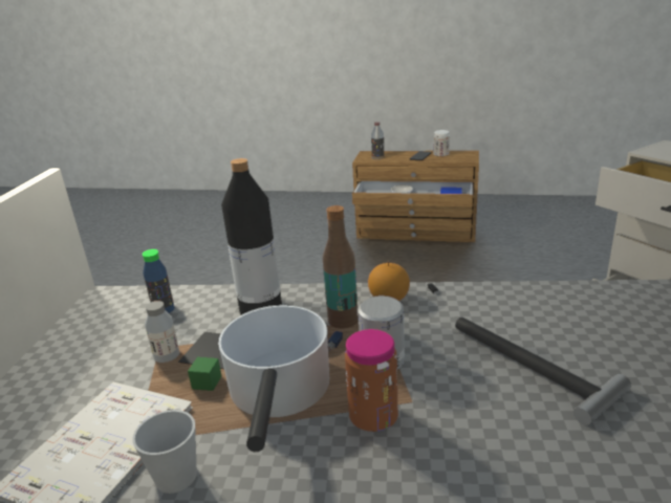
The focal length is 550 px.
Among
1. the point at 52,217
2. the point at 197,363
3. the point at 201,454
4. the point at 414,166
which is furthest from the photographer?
the point at 414,166

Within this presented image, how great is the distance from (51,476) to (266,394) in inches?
12.48

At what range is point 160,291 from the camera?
1098 millimetres

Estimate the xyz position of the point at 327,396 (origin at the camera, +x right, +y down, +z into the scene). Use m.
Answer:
(-0.012, 0.229, 0.865)

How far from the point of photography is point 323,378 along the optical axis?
33.81 inches

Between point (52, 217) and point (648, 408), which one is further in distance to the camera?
point (52, 217)

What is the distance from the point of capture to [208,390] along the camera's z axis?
2.939 ft

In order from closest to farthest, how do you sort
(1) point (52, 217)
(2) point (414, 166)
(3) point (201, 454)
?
(3) point (201, 454)
(1) point (52, 217)
(2) point (414, 166)

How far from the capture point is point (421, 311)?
3.502 feet

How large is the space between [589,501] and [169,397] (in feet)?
2.01

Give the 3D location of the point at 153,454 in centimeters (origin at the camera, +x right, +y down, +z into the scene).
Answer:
(-22.3, 24.9, 67.2)

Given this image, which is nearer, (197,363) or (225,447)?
(225,447)

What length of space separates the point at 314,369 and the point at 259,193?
1.137ft

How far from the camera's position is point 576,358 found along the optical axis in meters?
0.91

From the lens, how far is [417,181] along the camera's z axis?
2790 mm

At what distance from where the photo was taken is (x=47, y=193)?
3.618 ft

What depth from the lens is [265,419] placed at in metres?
0.67

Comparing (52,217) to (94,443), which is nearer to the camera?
(94,443)

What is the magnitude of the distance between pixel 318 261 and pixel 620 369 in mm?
1991

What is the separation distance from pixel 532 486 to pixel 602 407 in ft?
0.57

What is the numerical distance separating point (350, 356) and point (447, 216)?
2071mm

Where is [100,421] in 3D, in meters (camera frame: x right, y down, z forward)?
(-0.357, 0.258, 0.831)

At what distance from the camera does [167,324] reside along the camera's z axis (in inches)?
37.48
